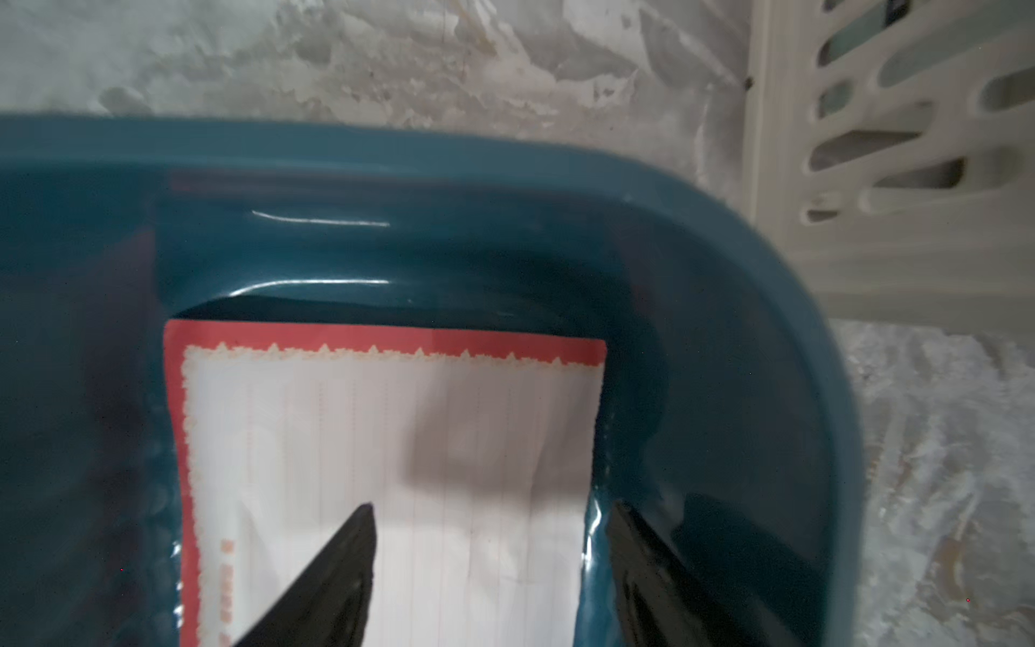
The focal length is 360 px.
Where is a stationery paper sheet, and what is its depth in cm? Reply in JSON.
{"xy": [440, 425], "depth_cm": 10.6}
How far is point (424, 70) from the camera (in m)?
0.111
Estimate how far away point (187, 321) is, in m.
0.099
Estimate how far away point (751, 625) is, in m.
0.071
